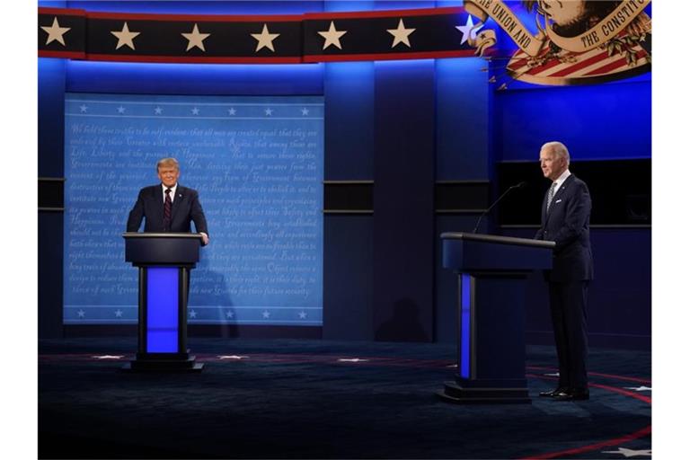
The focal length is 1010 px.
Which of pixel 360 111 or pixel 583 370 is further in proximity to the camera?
pixel 360 111

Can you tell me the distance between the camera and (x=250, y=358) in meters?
8.55

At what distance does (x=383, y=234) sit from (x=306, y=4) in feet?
8.32

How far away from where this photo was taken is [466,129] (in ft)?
32.9

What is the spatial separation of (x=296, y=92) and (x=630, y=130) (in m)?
3.38

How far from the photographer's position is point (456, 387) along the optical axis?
6.13 meters

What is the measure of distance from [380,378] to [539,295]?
3194 mm

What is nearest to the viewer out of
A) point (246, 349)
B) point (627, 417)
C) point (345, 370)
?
point (627, 417)

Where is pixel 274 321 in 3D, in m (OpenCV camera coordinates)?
(-0.74, 0.95, 10.52)

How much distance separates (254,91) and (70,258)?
2561 millimetres

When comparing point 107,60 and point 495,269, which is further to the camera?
point 107,60

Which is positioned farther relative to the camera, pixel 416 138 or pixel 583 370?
pixel 416 138

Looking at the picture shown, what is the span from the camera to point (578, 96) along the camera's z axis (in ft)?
32.4

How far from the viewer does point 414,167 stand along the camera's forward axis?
1013 cm

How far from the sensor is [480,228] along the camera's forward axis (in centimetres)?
986

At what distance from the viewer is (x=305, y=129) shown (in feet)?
34.4

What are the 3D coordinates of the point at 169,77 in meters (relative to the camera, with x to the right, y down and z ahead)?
(-1.83, -1.58, 10.51)

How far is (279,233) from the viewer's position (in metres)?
10.5

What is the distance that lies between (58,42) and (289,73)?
2.34 meters

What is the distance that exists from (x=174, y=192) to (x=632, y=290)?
176 inches

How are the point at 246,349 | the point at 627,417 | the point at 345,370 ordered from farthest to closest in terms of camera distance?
the point at 246,349, the point at 345,370, the point at 627,417

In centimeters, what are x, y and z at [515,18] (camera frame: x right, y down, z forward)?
(165, -205, 980)

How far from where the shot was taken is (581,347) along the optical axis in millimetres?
6176
